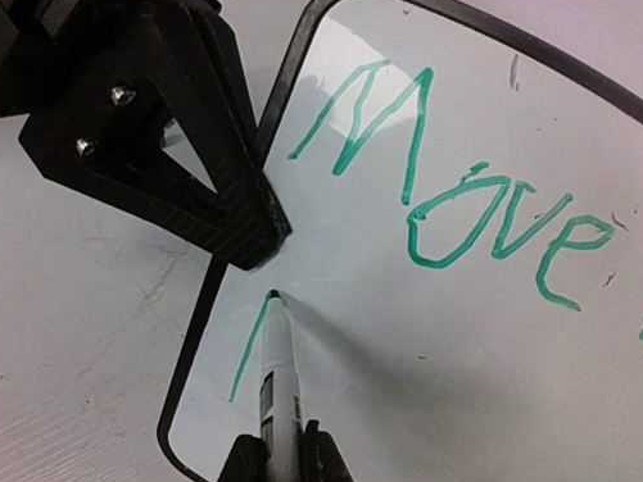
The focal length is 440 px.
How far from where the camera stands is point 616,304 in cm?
10.5

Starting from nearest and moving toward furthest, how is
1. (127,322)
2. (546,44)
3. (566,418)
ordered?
1. (546,44)
2. (566,418)
3. (127,322)

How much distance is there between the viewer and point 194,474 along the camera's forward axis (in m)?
0.174

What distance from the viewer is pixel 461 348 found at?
122 mm

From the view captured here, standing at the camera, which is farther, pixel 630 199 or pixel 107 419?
pixel 107 419

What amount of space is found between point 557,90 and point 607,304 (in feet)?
0.194

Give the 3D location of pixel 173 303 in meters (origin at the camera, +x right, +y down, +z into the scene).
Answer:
(-0.088, 0.038, 0.254)

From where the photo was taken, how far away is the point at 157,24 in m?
0.097

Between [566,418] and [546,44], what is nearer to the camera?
[546,44]

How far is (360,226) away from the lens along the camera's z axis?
121 mm

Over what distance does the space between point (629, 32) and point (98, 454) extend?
653 mm

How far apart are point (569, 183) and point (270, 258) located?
0.087m

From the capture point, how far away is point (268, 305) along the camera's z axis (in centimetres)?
13.1

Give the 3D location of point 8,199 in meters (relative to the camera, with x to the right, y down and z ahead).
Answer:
(-0.231, -0.030, 0.270)

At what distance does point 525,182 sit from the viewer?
0.105m

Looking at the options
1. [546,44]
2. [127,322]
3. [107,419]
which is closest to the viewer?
[546,44]

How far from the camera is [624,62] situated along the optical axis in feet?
1.428

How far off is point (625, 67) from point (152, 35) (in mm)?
567

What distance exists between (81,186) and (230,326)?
0.218 feet

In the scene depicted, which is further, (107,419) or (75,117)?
(107,419)

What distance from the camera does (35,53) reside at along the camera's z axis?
0.286ft

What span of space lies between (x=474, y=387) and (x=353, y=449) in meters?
0.049

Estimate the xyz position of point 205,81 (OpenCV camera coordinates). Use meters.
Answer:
(-0.031, -0.043, 0.111)
